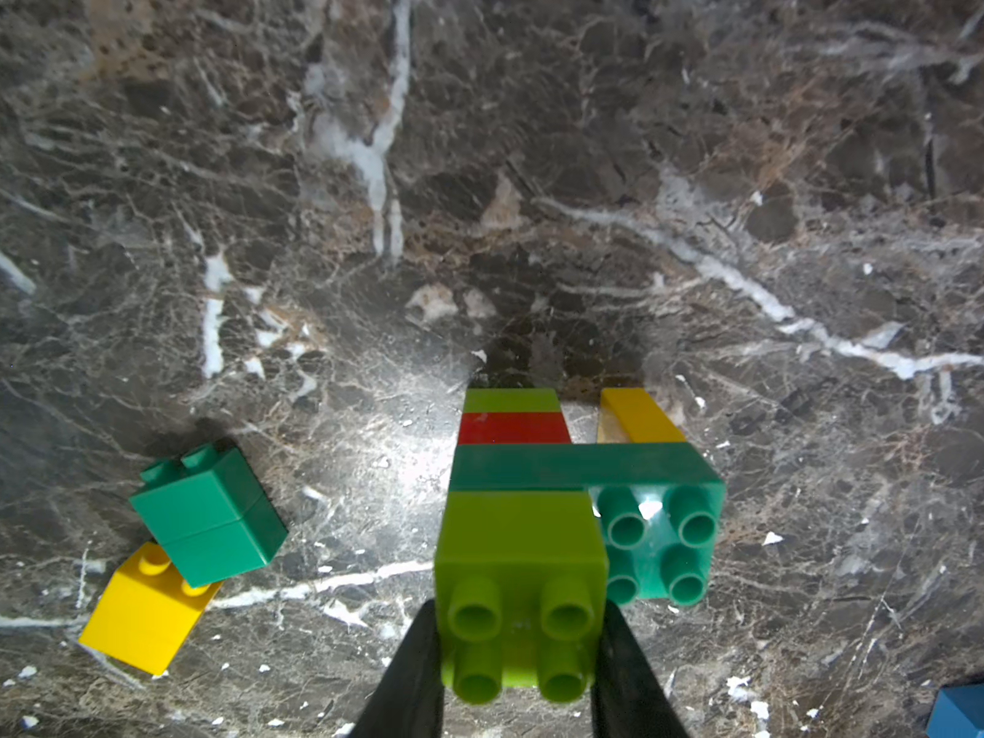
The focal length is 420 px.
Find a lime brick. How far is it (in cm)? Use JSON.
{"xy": [518, 555], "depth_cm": 7.7}
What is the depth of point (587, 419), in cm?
15.2
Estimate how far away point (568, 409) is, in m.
0.15
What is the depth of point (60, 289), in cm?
13.0
